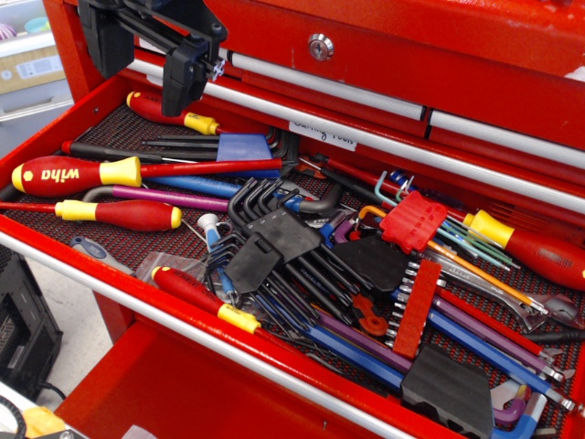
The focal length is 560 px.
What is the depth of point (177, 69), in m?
0.29
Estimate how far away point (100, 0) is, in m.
0.30
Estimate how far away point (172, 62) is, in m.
0.29
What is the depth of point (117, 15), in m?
0.30
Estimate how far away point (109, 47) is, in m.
0.33
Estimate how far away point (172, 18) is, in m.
0.28
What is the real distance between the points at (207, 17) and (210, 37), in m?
0.01
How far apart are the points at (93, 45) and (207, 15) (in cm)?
7.7
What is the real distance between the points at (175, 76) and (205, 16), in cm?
3.5
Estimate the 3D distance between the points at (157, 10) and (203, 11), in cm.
2.3
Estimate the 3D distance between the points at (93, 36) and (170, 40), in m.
0.05
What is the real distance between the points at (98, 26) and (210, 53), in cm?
7.1
